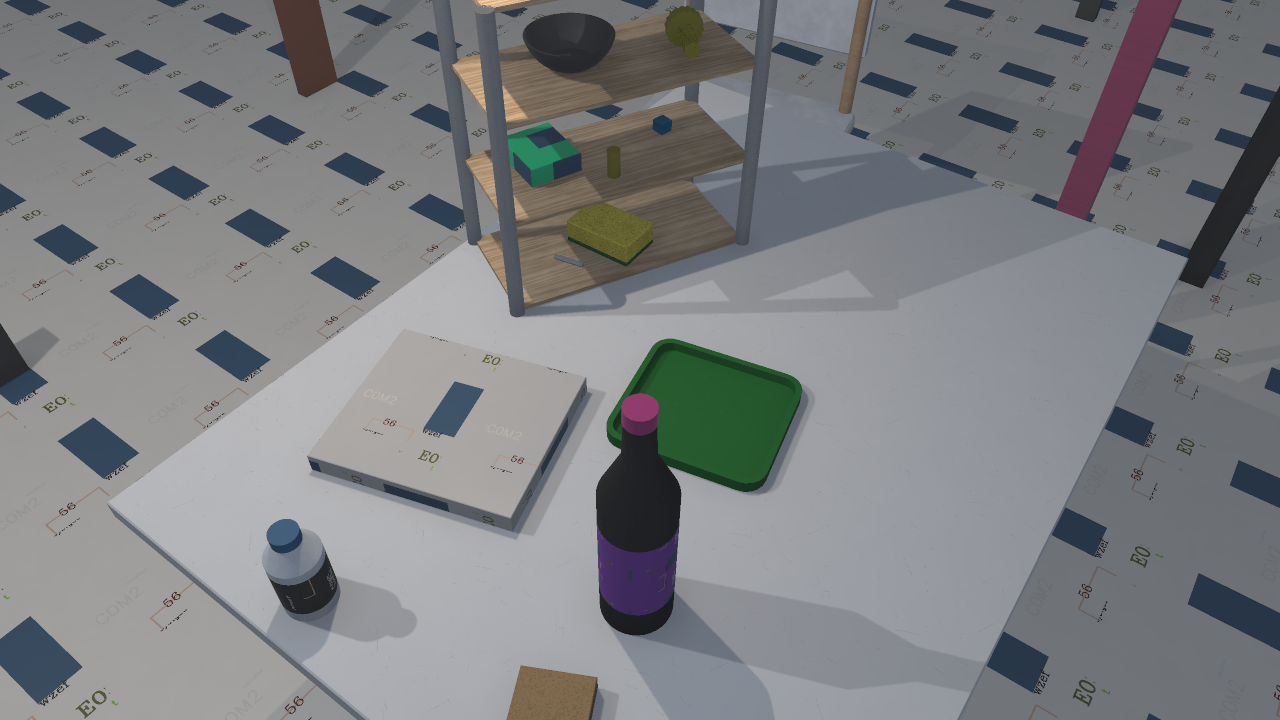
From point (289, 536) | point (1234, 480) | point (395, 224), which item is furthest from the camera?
point (395, 224)

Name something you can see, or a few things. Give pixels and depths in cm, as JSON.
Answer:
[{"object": "cylinder", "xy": [613, 162], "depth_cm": 122.7}, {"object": "bowl", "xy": [569, 41], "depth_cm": 119.6}]

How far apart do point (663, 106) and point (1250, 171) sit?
1.58 metres

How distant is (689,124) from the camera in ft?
4.39

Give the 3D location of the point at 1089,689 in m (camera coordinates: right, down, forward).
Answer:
(0.783, 0.574, 1.652)

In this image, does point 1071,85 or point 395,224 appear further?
point 1071,85

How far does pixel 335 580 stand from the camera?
960 millimetres

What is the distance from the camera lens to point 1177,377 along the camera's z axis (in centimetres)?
218.1

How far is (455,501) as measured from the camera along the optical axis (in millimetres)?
1028

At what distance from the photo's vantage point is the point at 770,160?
153.6 centimetres

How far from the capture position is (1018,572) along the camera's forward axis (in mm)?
1004

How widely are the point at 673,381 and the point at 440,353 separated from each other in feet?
0.96

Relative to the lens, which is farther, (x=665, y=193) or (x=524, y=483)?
(x=665, y=193)

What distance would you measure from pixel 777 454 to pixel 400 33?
8.858 feet

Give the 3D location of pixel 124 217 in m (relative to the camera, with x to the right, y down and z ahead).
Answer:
(-1.386, -0.383, 2.550)

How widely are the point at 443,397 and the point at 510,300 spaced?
183 millimetres

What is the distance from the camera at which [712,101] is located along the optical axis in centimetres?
166.1

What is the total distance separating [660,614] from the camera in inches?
36.78
